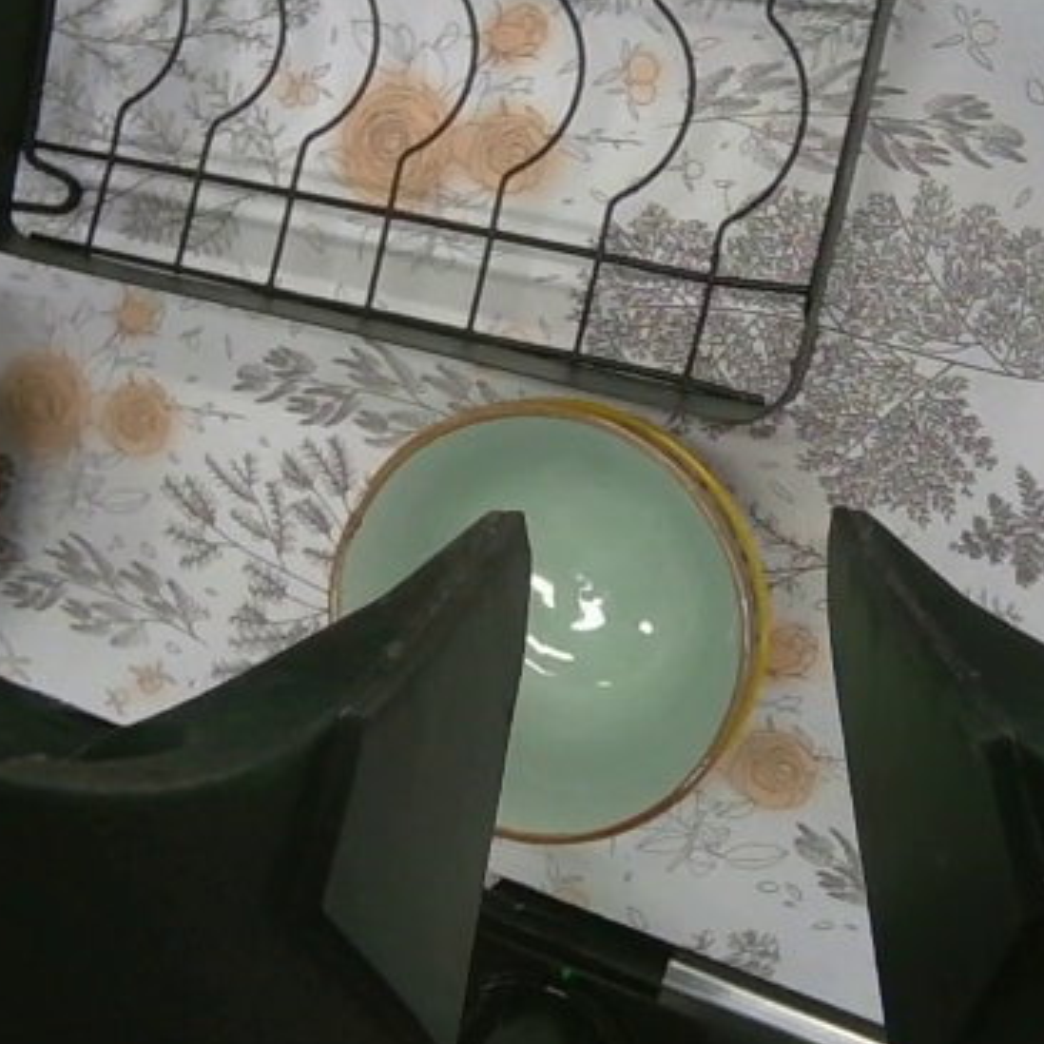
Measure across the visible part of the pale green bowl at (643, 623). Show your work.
Real span: about 11.7 cm
Opposite edges: (431, 430), (692, 784)
Apparent span = sqrt((692 - 431)^2 + (784 - 430)^2) = 440 px
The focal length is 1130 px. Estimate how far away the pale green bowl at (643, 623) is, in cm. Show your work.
Depth = focal length * real span / apparent span = 1130 * 11.7 / 440 = 30.0 cm
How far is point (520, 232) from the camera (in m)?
0.372
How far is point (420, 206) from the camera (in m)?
0.379
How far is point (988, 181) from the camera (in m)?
0.340
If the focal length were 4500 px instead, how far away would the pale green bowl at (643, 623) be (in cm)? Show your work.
Depth = focal length * real span / apparent span = 4500 * 11.7 / 440 = 119.7 cm
